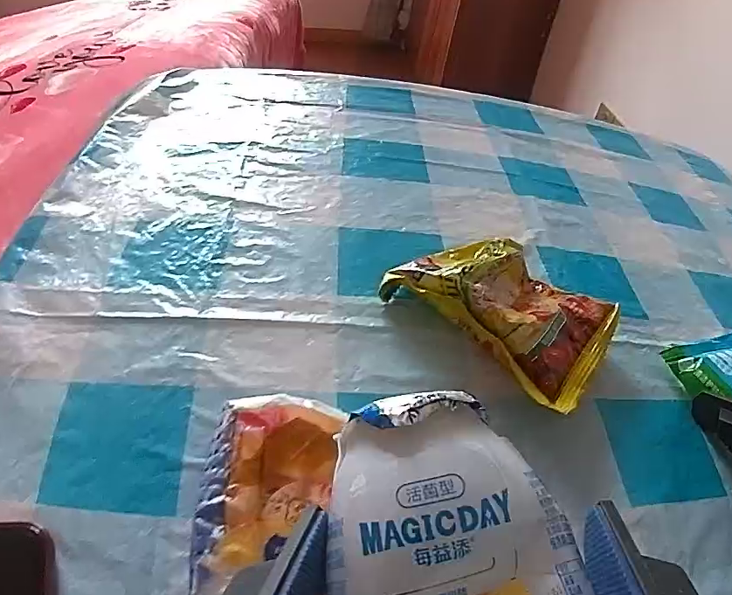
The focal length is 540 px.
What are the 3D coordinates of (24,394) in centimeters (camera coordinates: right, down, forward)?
(-14.5, 3.3, 18.9)

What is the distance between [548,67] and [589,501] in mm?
1642

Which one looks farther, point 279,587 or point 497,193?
point 497,193

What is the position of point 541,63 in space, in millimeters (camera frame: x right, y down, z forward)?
(532, -785, 1571)

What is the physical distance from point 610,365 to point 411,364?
98 millimetres

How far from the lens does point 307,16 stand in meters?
2.42

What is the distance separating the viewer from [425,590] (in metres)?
0.09

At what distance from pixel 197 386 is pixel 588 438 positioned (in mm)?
162

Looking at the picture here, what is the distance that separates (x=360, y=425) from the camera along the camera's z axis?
0.379 ft

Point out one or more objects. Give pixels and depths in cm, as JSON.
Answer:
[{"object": "small orange-yellow wrapper", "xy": [267, 474], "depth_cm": 16.6}, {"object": "yellow-red snack bag", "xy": [521, 317], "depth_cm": 21.6}, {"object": "checked table", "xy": [258, 221], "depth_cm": 28.7}]

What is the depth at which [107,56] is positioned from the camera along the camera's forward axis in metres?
0.81

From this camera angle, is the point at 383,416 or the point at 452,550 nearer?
the point at 452,550

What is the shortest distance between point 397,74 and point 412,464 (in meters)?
2.33

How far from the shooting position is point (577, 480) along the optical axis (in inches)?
7.41

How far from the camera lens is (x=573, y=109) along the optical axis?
4.475 feet

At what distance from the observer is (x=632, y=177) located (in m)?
0.41

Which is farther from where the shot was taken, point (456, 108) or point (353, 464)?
point (456, 108)

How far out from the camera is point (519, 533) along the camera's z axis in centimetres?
9.4
